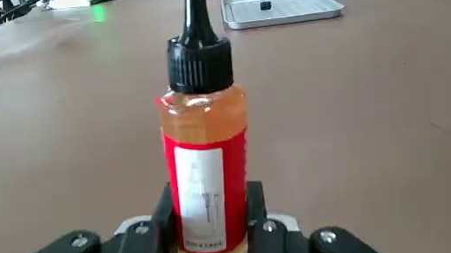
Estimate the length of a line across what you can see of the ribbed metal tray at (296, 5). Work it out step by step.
Real size ≈ 20.4 cm
Edge pixels: (222, 14), (335, 1)
Size in the image = √((335 - 222)² + (14 - 1)²) = 114 px
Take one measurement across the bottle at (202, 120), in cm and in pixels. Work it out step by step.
Real size ≈ 2.9 cm
Edge pixels: (161, 122), (246, 118)
Size in the image = √((246 - 161)² + (122 - 118)²) = 85 px
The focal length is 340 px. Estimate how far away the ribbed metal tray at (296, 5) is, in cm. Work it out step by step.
Distance from the camera = focal length × real size / size in the image = 340 × 20.4 / 114 = 60.8 cm
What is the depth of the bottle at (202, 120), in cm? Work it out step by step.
Distance from the camera = focal length × real size / size in the image = 340 × 2.9 / 85 = 11.6 cm
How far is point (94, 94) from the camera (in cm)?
36.5
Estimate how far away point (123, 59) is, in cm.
46.9
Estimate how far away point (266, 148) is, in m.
0.236
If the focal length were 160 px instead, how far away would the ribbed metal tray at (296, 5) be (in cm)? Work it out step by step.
Distance from the camera = focal length × real size / size in the image = 160 × 20.4 / 114 = 28.6 cm
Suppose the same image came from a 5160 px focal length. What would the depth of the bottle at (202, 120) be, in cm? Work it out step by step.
Distance from the camera = focal length × real size / size in the image = 5160 × 2.9 / 85 = 176.0 cm
